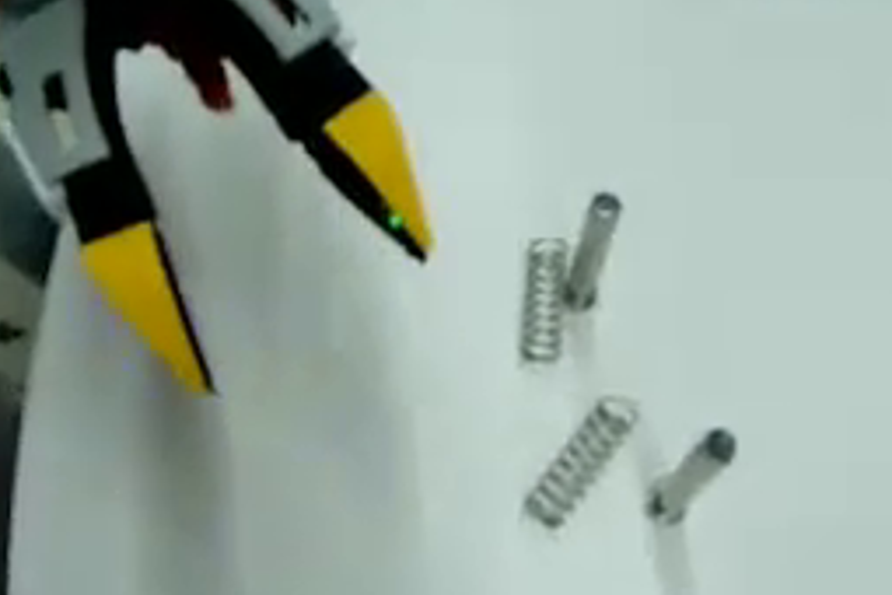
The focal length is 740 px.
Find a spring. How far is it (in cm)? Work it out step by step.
Location: (610, 418)
Opposite edges: (538, 520), (624, 401)
Apparent span = sqrt((624 - 538)^2 + (520 - 401)^2) = 147 px
Physical span ≈ 5.4 cm
Depth = focal length * physical span / apparent span = 740 * 5.4 / 147 = 27.2 cm
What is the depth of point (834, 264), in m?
0.326
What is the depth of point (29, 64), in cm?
16.4
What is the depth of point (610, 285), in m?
0.305
